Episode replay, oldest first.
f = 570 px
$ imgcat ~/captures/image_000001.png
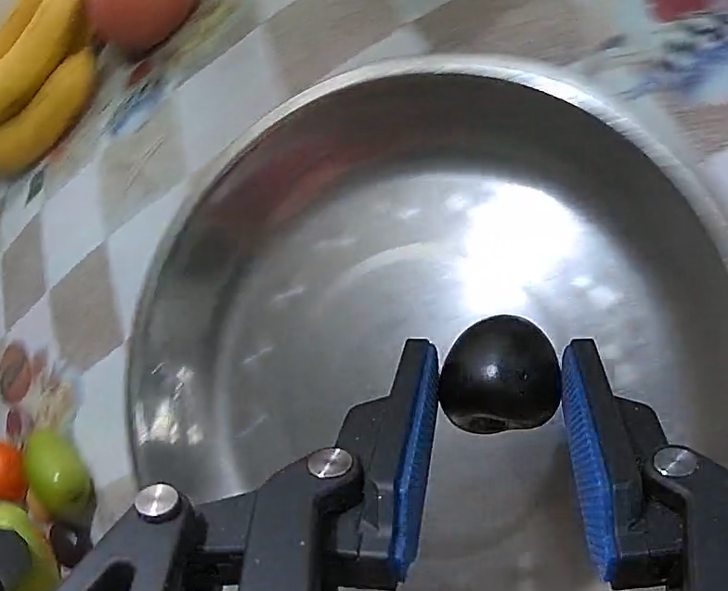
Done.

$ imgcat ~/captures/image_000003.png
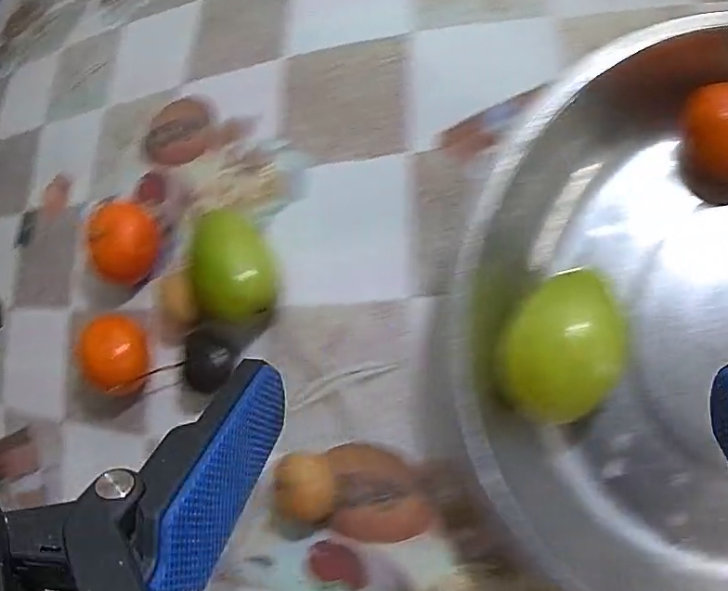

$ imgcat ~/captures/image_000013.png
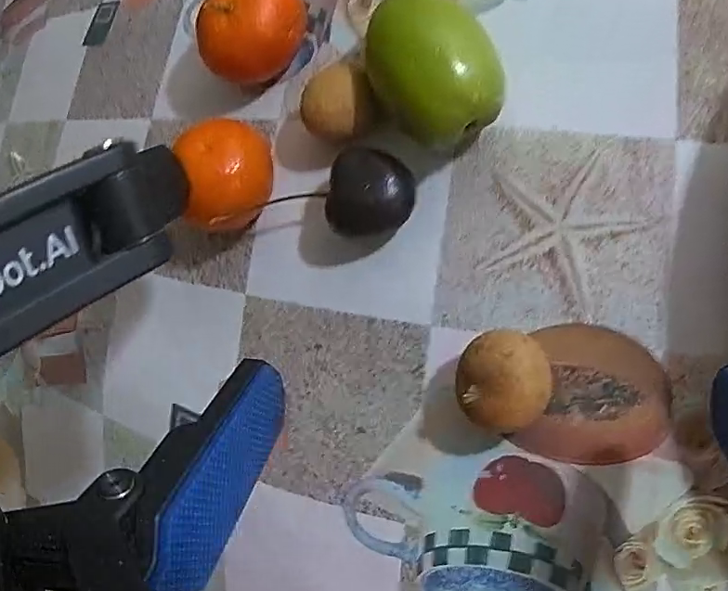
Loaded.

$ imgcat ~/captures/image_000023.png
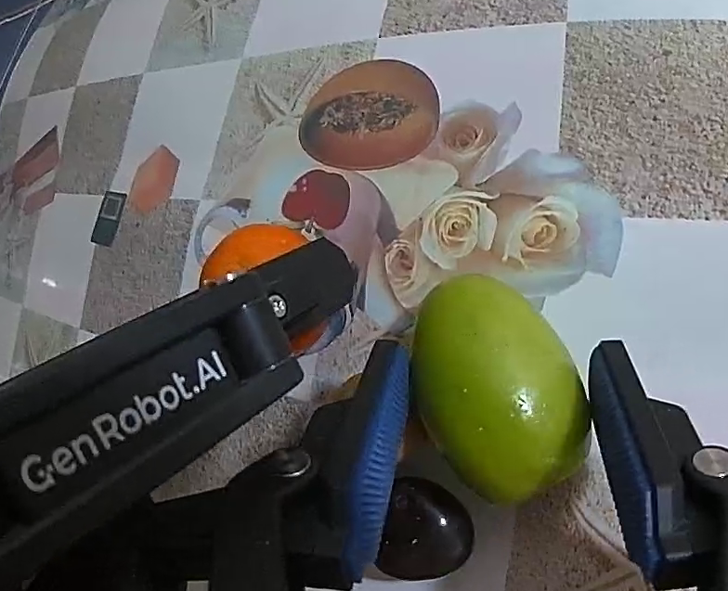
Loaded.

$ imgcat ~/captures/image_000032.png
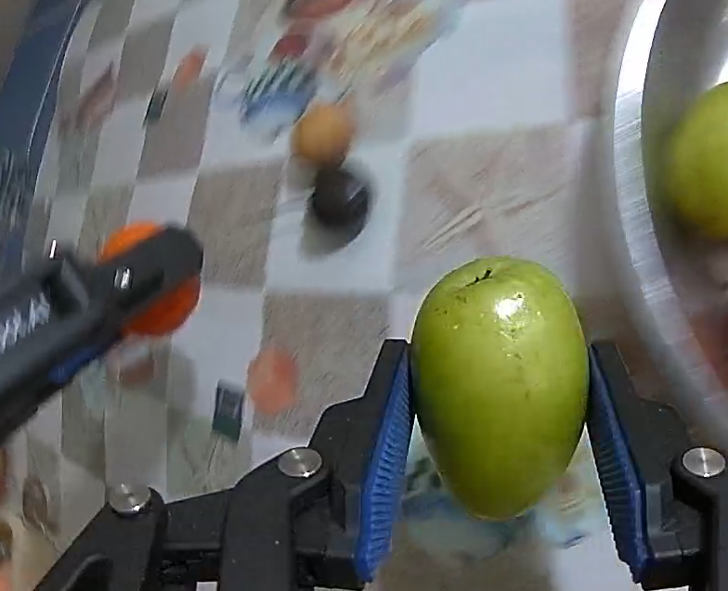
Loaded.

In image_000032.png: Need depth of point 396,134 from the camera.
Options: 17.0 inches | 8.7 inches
8.7 inches
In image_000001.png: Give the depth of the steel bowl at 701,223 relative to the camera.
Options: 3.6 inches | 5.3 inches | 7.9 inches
5.3 inches
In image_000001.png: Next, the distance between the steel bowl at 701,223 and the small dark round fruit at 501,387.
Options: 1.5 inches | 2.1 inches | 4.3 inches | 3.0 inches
3.0 inches
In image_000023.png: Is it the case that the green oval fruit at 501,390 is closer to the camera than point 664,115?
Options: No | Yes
Yes
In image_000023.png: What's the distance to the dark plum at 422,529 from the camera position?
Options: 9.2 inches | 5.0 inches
5.0 inches
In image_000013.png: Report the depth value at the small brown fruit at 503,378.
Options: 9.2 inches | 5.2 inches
5.2 inches
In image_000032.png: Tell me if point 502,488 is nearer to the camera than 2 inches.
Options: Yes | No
No
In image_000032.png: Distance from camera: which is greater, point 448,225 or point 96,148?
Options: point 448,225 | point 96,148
point 96,148
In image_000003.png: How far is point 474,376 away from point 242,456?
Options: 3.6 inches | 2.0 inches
3.6 inches
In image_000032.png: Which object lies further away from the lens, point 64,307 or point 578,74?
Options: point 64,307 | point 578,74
point 578,74
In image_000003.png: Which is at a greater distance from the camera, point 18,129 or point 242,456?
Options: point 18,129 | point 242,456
point 18,129
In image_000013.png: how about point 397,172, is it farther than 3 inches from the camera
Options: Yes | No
Yes
